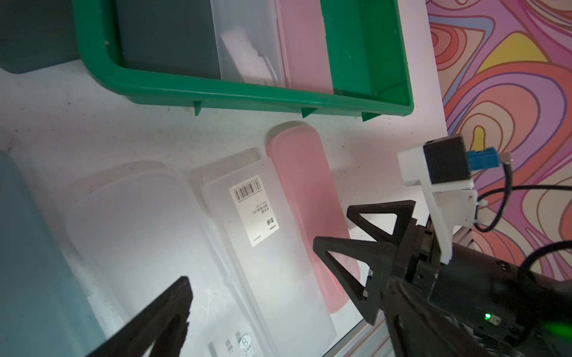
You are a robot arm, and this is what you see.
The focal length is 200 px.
Prompt: Along the tool's pointing axis, how far past the tip is the green storage box @ (217, 95), in centimeters? Just the number.
Response: 8.7

Prompt: Side of the green storage box @ (217, 95) with respect to the end effector: left or right?
Response: left

